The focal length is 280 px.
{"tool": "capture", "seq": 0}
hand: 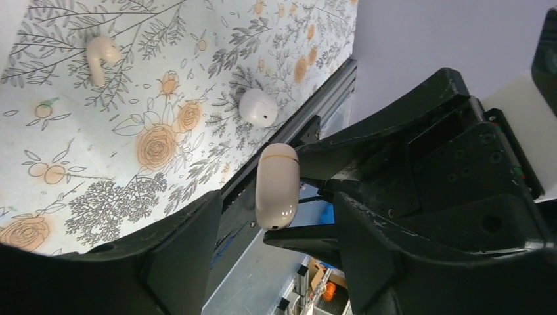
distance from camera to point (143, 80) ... 21.2 cm
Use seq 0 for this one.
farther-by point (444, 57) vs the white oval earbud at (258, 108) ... 23.9 cm
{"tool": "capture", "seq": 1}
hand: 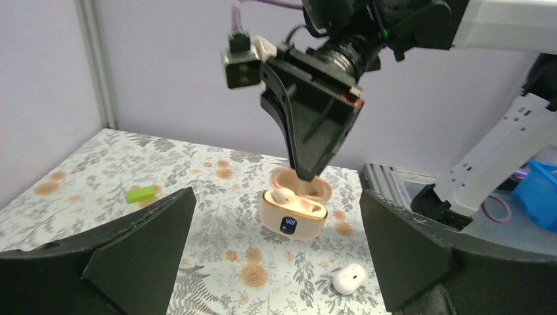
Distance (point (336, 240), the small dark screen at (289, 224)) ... 37.4 cm
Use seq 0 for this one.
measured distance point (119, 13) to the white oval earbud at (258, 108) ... 16.5 cm
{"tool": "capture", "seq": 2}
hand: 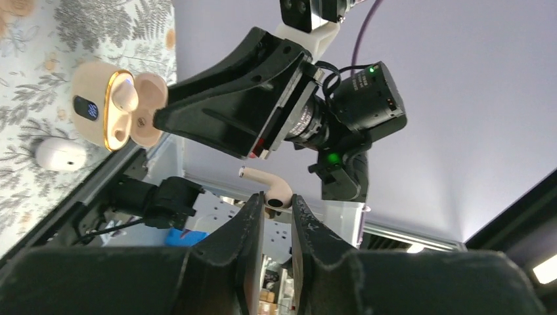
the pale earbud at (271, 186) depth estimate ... 14.4 cm
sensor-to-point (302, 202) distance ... 11.9 cm
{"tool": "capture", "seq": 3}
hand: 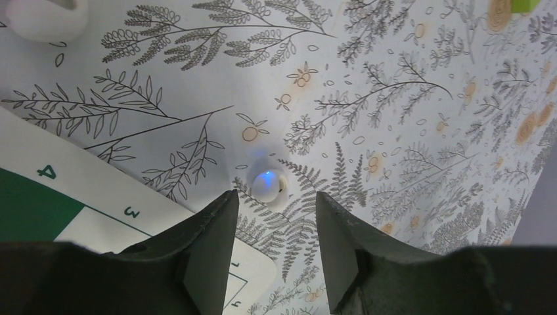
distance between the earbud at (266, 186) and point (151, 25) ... 9.9 cm
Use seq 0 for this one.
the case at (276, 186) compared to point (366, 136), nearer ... The case at (276, 186)
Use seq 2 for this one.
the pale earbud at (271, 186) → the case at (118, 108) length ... 10.7 cm
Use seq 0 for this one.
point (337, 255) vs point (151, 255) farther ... Point (337, 255)
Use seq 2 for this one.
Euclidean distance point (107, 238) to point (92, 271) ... 58.9 cm
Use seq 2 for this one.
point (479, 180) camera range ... 74.8 cm
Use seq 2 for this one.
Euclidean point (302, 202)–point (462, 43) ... 61.0 cm
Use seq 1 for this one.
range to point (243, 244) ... 52.1 cm
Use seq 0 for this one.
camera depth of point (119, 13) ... 18.2 cm
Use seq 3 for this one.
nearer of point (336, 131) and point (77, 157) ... Point (77, 157)
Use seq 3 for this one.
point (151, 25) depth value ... 11.2 cm
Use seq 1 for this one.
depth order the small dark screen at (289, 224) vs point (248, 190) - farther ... Point (248, 190)
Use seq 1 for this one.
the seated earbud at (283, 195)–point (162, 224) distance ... 11.8 cm
